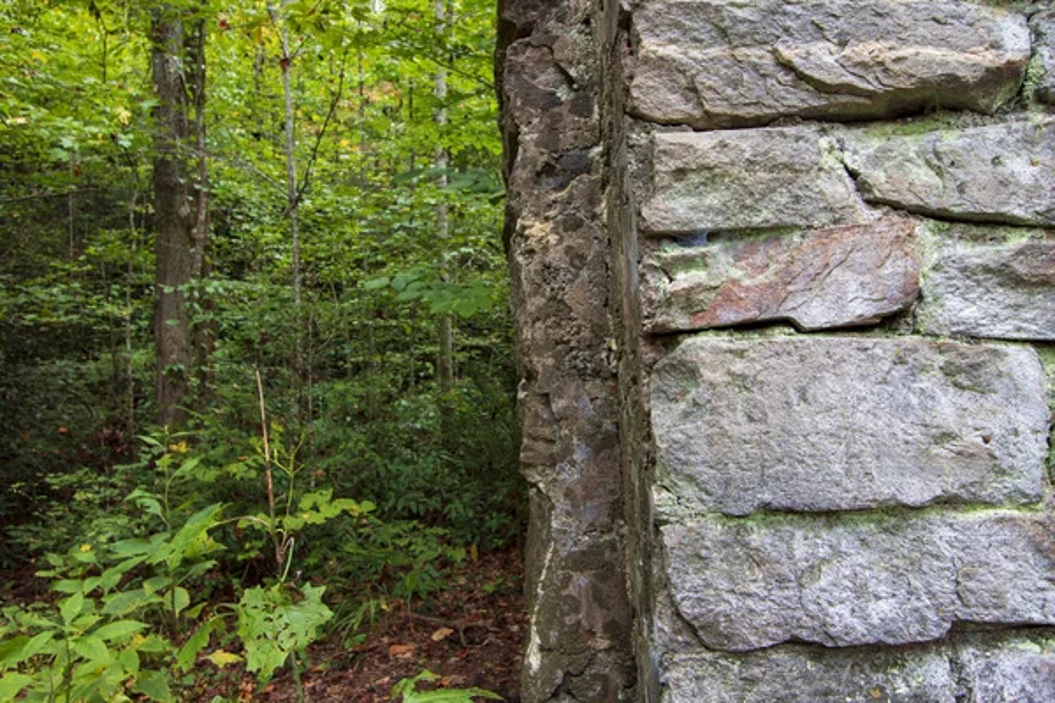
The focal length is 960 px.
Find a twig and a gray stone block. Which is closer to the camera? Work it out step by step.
Twig: at (268, 471), depth ≈ 265.4 cm
Gray stone block: at (848, 426), depth ≈ 153.6 cm
Compare the depths: 153.6 < 265.4
Closer to the camera: gray stone block
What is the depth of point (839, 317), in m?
1.556
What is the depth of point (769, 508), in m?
1.539
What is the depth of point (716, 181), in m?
1.585
